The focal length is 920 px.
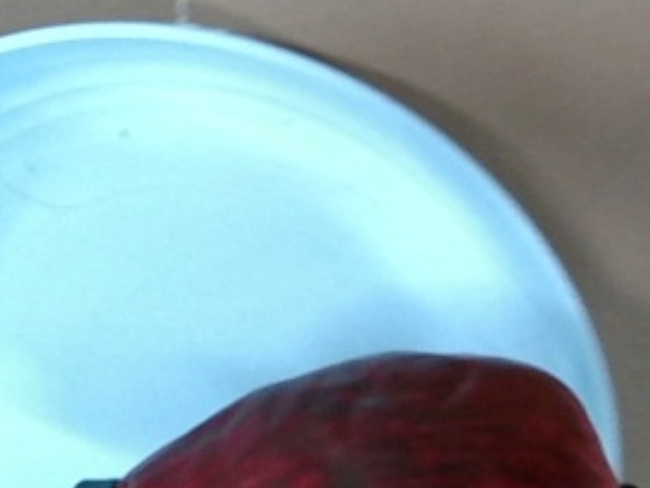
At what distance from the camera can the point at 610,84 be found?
18.9 cm

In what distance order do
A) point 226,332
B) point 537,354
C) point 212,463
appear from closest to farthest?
point 212,463 → point 537,354 → point 226,332

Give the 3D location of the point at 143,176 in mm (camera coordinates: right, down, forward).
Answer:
(-39, -15, 205)

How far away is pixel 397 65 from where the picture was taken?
0.638ft

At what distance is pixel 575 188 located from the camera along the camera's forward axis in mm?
197

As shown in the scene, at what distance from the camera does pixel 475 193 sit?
180 mm

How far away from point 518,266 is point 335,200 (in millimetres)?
41

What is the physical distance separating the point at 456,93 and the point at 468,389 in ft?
0.268

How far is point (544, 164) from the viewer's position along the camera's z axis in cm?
19.7

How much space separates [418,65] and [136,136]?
2.44 inches

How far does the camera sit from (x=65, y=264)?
21.7 cm

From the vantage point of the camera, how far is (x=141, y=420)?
0.228m

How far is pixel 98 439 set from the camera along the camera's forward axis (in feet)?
0.761

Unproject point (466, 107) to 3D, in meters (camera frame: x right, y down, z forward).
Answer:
(0.030, -0.029, 0.195)

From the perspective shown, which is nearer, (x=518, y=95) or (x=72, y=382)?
(x=518, y=95)

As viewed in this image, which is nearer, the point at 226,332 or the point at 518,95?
the point at 518,95

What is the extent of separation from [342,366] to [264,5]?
0.087m

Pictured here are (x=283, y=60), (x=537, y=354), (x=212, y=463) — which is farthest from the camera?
(x=537, y=354)

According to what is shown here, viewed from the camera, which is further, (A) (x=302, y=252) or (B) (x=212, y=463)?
(A) (x=302, y=252)

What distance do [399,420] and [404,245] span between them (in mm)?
73

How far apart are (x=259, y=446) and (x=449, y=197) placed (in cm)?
7.2

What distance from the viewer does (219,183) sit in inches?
7.99

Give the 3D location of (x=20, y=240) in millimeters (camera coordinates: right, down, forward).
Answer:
(-68, -1, 216)
